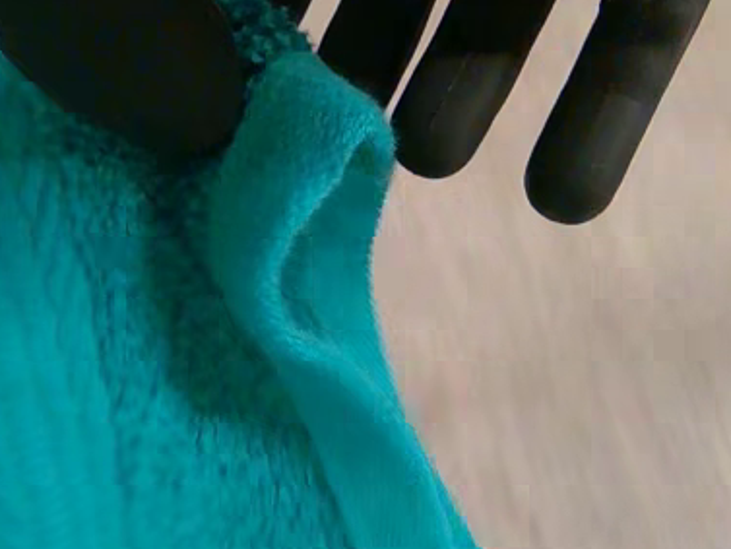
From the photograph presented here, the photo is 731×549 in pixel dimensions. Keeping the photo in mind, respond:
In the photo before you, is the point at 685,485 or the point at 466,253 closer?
the point at 685,485

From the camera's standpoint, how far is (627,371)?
603 mm

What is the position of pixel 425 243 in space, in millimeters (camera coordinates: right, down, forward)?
(52, -28, 679)

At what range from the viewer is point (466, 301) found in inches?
25.72

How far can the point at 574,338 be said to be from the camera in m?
0.620

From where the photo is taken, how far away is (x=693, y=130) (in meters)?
0.641

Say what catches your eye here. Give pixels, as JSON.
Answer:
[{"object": "towel", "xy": [74, 419]}]

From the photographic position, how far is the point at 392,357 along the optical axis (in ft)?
2.156

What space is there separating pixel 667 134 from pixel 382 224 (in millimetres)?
256

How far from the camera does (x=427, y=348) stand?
25.64 inches

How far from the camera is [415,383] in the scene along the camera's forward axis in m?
0.645

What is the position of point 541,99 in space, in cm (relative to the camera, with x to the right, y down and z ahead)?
(16.0, -15.8, 68.7)

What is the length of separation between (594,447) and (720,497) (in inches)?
3.49

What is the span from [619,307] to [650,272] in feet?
0.123

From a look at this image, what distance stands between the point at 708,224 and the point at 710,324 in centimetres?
8.2

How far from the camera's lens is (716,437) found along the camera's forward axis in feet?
1.878
